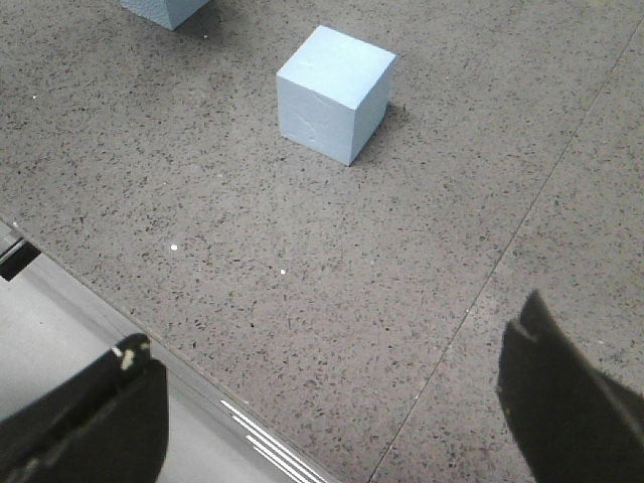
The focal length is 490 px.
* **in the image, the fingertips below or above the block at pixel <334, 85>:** Below
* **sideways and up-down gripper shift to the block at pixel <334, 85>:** Right by 0 in, up by 2 in
